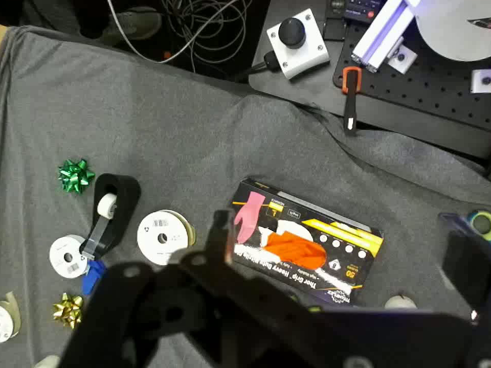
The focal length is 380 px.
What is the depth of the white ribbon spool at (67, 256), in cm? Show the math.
Physical size ~ 8.3 cm
Opposite edges: (65, 236), (70, 278)
Size in the image = sqrt((70 - 65)**2 + (278 - 236)**2) = 42 px
Distance = focal length * physical size / size in the image = 380 * 8.3 / 42 = 75.1 cm
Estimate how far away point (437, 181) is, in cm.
57.9
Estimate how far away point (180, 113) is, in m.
0.685
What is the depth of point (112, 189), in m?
0.670
